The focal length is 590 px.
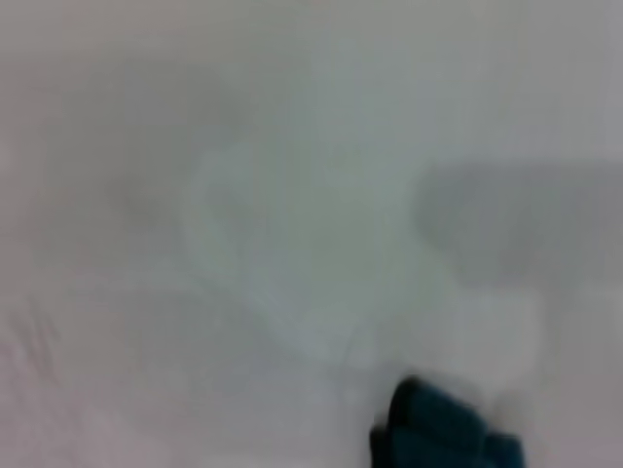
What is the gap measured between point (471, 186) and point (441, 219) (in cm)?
1.8

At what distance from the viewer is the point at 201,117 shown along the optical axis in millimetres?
242

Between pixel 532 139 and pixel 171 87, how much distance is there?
0.148 m

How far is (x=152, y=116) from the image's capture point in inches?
9.60

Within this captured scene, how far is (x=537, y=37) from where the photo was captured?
0.240 meters

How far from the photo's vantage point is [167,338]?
23.8 cm

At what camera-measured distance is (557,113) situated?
23.8cm

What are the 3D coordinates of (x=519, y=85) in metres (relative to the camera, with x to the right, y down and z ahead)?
(0.081, -0.060, 0.239)

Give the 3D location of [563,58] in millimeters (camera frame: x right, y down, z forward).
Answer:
(99, -71, 240)

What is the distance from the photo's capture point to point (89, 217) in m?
0.245

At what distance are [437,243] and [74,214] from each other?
150 millimetres

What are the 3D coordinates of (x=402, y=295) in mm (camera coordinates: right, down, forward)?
(33, 24, 233)

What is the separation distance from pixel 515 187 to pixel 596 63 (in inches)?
2.37

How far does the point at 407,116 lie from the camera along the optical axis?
0.777ft

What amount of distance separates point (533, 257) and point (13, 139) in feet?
0.726

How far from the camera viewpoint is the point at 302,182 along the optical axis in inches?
9.33

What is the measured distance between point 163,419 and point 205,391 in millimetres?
20

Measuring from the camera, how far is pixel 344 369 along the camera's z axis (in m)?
0.237
